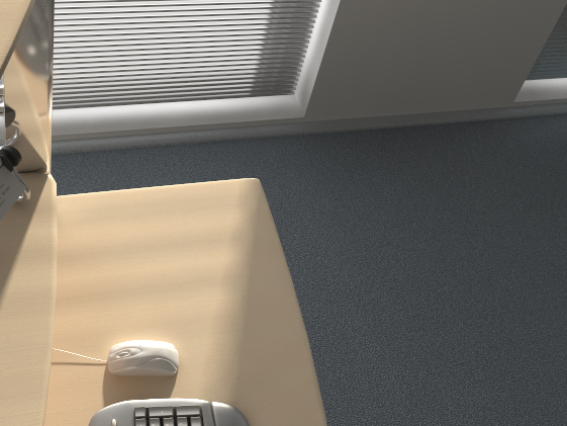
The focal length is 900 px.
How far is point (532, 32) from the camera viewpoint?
2908 mm

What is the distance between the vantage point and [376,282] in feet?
8.58

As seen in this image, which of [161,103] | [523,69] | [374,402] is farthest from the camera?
[523,69]

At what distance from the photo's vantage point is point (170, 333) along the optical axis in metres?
1.52

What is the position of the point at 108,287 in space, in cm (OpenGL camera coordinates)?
(-30, -13, -156)

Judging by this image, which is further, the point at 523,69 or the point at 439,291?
the point at 523,69

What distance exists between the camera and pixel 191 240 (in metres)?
1.66

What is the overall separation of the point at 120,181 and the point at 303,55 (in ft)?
2.26

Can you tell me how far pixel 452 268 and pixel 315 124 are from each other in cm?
65

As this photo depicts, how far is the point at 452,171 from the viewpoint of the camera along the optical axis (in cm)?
297

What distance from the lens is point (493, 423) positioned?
2403 millimetres

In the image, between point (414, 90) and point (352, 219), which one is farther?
point (414, 90)

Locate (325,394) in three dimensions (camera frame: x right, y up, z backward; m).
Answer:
(0.11, -0.46, -2.35)

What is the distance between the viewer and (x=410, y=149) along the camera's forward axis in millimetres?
2995

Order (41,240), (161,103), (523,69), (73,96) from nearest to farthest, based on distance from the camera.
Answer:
1. (41,240)
2. (73,96)
3. (161,103)
4. (523,69)

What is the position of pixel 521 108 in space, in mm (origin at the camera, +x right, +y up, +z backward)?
(849, 373, -3202)

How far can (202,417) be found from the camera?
1440mm

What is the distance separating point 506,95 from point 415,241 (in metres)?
0.74

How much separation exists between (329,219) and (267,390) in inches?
50.2

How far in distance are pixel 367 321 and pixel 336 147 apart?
66 centimetres

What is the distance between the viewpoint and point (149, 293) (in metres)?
1.56

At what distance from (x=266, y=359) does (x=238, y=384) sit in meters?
0.07

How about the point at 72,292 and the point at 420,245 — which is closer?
the point at 72,292
